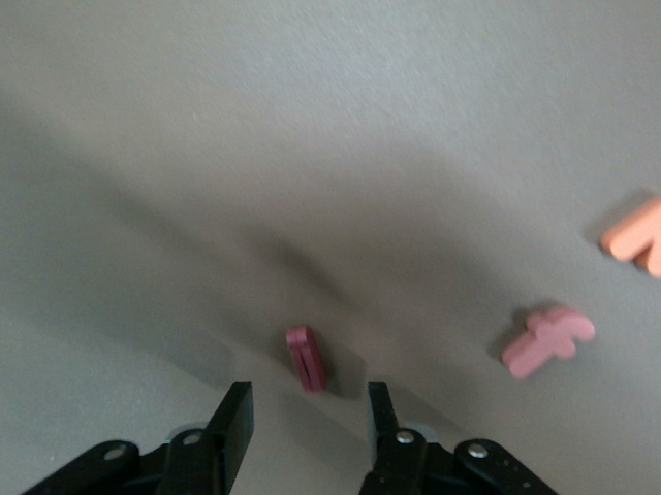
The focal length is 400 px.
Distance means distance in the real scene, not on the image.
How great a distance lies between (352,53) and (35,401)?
0.657 ft

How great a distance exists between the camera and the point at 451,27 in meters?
0.125

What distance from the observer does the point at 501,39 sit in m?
0.125

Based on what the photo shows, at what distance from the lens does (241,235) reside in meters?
0.150

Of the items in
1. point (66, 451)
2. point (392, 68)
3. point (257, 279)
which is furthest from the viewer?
point (66, 451)

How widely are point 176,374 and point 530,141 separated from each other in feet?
0.537

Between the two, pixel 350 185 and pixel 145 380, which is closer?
pixel 350 185

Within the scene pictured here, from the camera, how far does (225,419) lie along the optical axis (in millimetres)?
130

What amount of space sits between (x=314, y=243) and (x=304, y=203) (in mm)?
15

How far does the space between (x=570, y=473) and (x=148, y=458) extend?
164 mm

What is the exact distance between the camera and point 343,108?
0.135 metres

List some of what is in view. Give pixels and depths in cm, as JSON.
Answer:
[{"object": "pinkish f-like letter", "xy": [546, 338], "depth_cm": 14.5}]

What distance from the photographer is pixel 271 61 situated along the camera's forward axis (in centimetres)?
13.2

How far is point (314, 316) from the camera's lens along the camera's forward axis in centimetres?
15.6

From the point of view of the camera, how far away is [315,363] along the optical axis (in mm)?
155

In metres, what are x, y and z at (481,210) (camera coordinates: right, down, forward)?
(0.052, -0.014, 0.140)

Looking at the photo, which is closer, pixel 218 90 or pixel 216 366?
pixel 218 90

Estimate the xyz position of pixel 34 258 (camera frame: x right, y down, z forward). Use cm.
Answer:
(-12.1, 0.3, 16.0)
